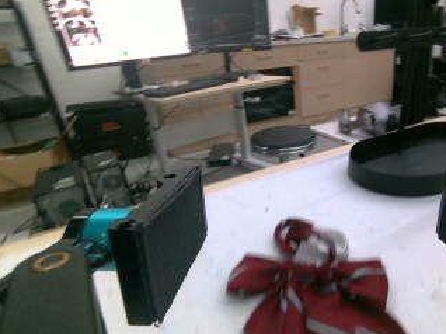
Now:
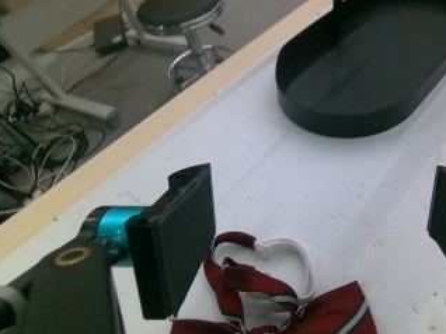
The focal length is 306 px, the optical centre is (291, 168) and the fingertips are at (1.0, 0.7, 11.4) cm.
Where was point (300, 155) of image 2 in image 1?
[357, 199]
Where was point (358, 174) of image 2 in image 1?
[397, 214]
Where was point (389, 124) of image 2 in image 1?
[426, 192]
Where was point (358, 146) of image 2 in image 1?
[400, 201]
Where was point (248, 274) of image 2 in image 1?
[307, 235]
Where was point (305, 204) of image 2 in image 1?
[353, 221]
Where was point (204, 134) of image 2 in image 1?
[290, 180]
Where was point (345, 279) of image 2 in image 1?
[372, 257]
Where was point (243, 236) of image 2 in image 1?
[306, 220]
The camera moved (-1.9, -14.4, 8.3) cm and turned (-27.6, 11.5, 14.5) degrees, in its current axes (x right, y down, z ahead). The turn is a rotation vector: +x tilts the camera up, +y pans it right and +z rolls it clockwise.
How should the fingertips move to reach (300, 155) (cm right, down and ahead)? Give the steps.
Match in image 1: (357, 199)
Lens distortion: small
Corrected for the turn = (357, 199) rotated by (27.6, -11.5, -14.5) degrees = (283, 37)
Disparity in y = 37 - 155 = -118 px
Pixels from centre = 37 - 168 = -131 px
Depth = (focal length * move down - pixels from centre * move ahead) / disparity = (306 * (-14.4) - (-131) * 8.3) / (-118) = (-4406.4 - (-1087.3)) / (-118) = -3319.1 / (-118) = 28.1 cm
Right of the camera = (x - centre x) * depth / focal length = (300 - 291) * 28.1 / 306 = 0.8 cm
Down from the camera = (y - centre y) * depth / focal length = (155 - 168) * 28.1 / 306 = -1.2 cm
From the fingertips = (right, down, depth) - fingertips = (0.8, -1.2, 28.1) - (1.0, 0.7, 11.4) = (-0.2, -1.9, 16.7) cm
Between the fingers? no
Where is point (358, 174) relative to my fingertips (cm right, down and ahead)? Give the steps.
Match in image 1: (397, 214)
Lens distortion: small
Corrected for the turn = (397, 214) rotated by (27.6, -11.5, -14.5) degrees = (325, 43)
Disparity in y = 43 - 174 = -131 px
Pixels from centre = 43 - 168 = -125 px
Depth = (focal length * move down - pixels from centre * move ahead) / disparity = (306 * (-14.4) - (-125) * 8.3) / (-131) = (-4406.4 - (-1037.5)) / (-131) = -3368.9 / (-131) = 25.7 cm
Right of the camera = (x - centre x) * depth / focal length = (358 - 291) * 25.7 / 306 = 5.6 cm
Down from the camera = (y - centre y) * depth / focal length = (174 - 168) * 25.7 / 306 = 0.5 cm
From the fingertips = (right, down, depth) - fingertips = (5.6, 0.5, 25.7) - (1.0, 0.7, 11.4) = (4.6, -0.2, 14.3) cm
Between the fingers? no
